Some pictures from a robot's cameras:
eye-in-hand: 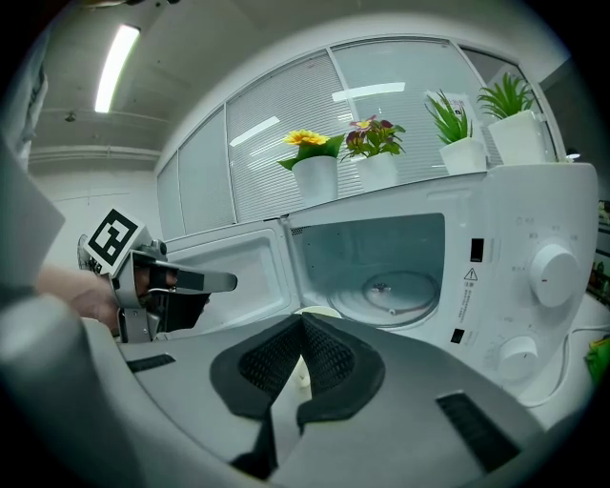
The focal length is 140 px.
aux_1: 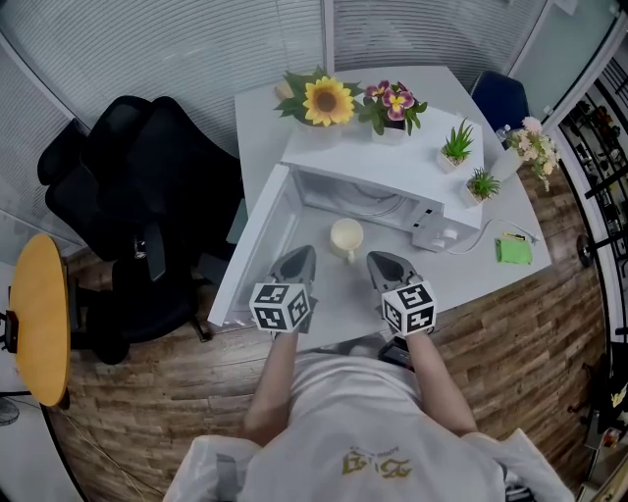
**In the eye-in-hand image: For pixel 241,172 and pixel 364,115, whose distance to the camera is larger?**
Of pixel 241,172 and pixel 364,115, the camera is farther from pixel 241,172.

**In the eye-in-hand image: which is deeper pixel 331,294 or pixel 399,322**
In terms of distance to the camera, between pixel 331,294 and pixel 399,322 the larger belongs to pixel 331,294.

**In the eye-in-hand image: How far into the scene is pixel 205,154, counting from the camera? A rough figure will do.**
The range from the camera to pixel 205,154 is 1207 mm.

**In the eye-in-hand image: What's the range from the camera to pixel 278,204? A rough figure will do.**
The estimated depth of pixel 278,204 from the camera is 1001 mm.

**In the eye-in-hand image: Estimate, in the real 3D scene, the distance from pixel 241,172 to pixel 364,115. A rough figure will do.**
The vector from pixel 241,172 to pixel 364,115 has a length of 986 mm.

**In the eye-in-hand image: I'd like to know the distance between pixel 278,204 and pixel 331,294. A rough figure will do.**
distance from pixel 278,204 to pixel 331,294 is roughly 824 mm

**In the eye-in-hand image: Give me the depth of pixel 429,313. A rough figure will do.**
From where the picture was taken, pixel 429,313 is about 180 mm away.

